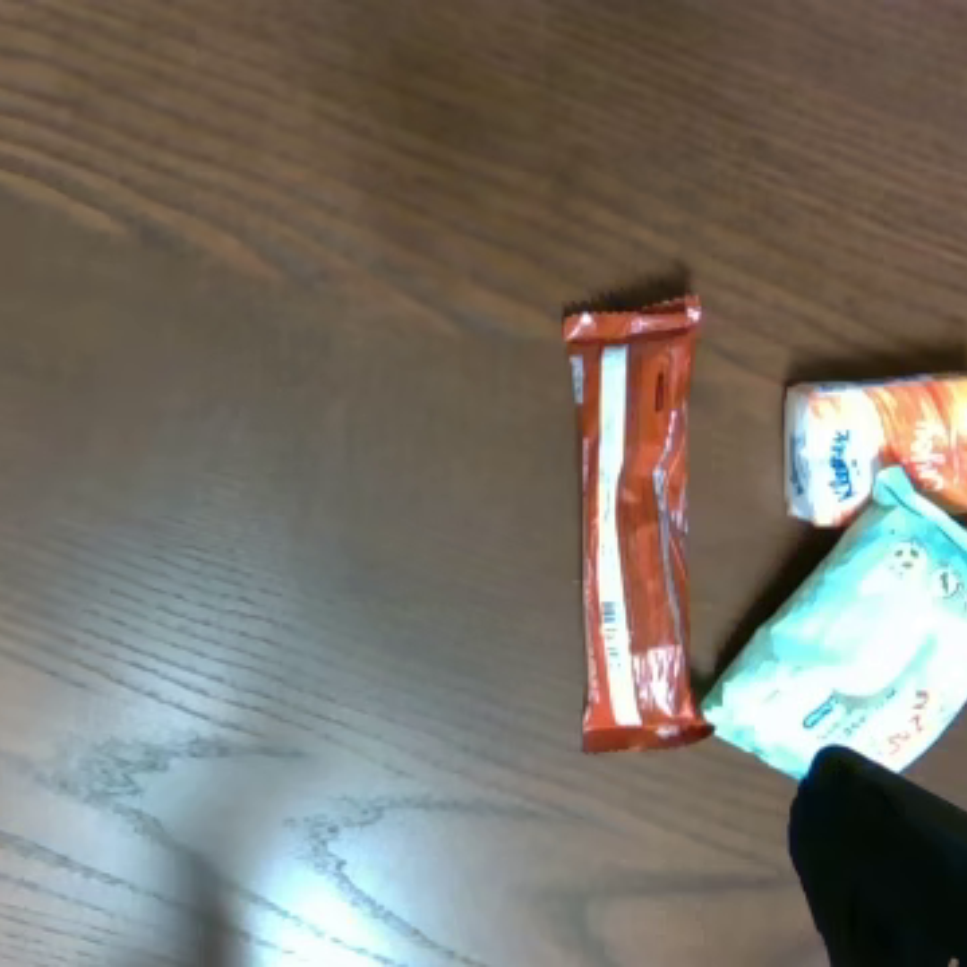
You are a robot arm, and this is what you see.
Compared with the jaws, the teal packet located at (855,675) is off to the right.
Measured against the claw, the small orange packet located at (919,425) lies right.
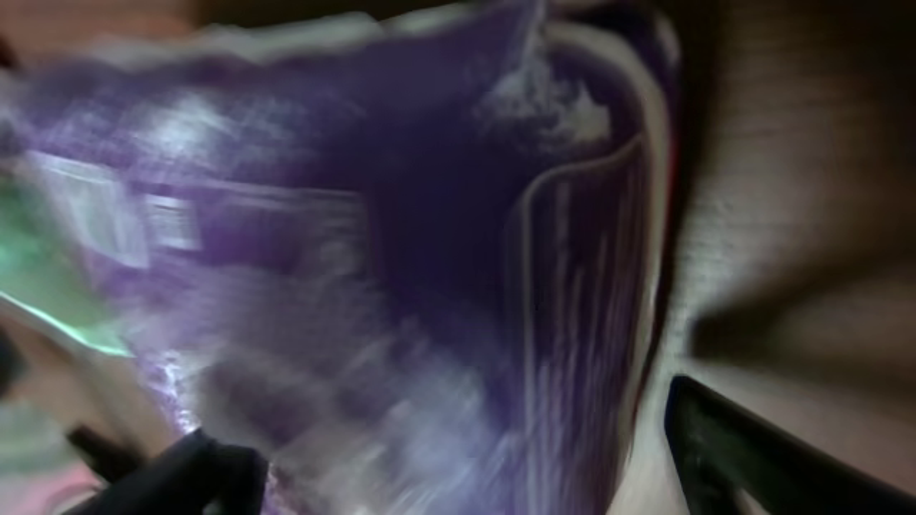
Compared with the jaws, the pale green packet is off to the left.
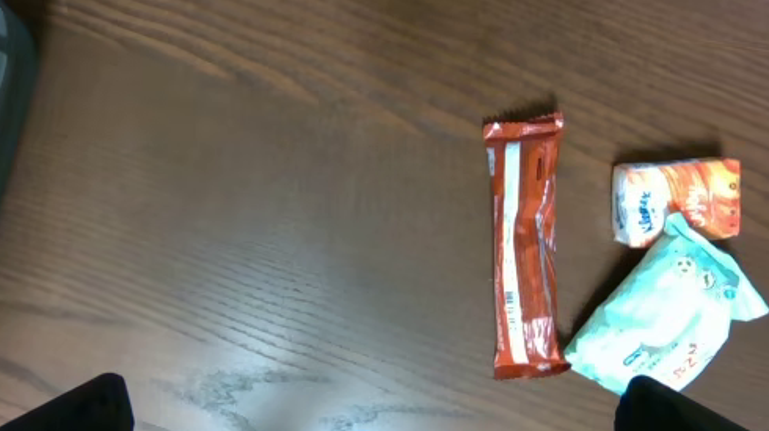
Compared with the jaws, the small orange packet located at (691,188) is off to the right.
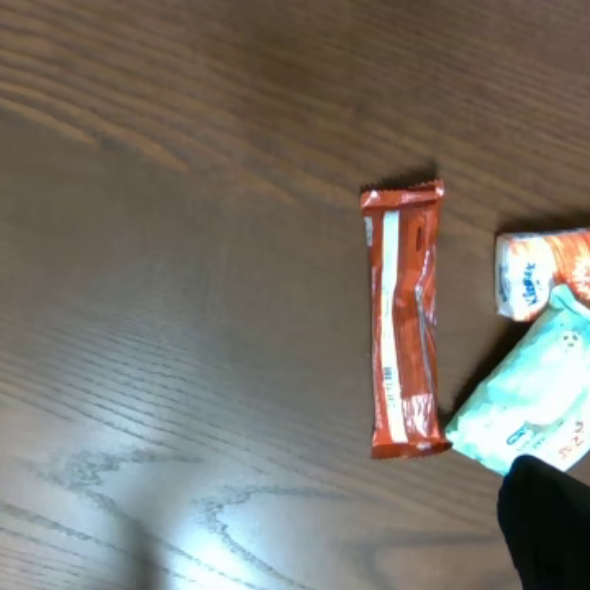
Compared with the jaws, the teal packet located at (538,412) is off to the right.
